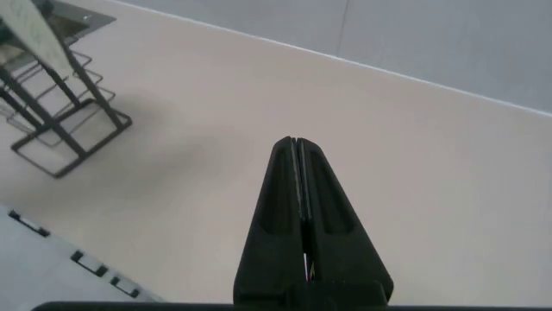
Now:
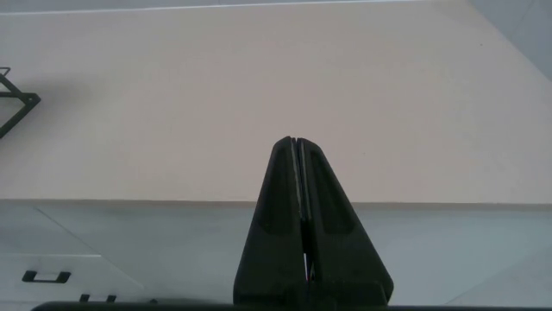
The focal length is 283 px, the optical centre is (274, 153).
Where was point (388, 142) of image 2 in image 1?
out of view
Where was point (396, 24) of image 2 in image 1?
[529, 181]
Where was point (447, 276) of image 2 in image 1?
out of view
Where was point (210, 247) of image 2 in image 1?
out of view
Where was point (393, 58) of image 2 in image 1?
[513, 231]
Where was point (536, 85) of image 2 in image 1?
out of view
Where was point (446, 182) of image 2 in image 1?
out of view
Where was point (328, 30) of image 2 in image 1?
[440, 158]
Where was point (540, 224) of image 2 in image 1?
out of view
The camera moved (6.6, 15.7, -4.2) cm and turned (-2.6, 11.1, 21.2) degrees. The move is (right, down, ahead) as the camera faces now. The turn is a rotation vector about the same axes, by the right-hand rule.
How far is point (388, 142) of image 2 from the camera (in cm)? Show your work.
Match in image 1: out of view, so can't triangulate
Estimated depth: about 40.1 cm
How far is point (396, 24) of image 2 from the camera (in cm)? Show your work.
Match in image 1: (529, 181)
Lens distortion: small
Without the rotation = (529, 181) rotated by (2.6, -11.1, -21.2) degrees = (437, 93)
Disparity in y = 93 - 24 = 69 px
Pixels from centre = 93 - 153 = -60 px
Depth = (focal length * move down - pixels from centre * move ahead) / disparity = (283 * 15.7 - (-60) * (-4.2)) / 69 = (4443.1 - 252) / 69 = 4191.1 / 69 = 60.7 cm
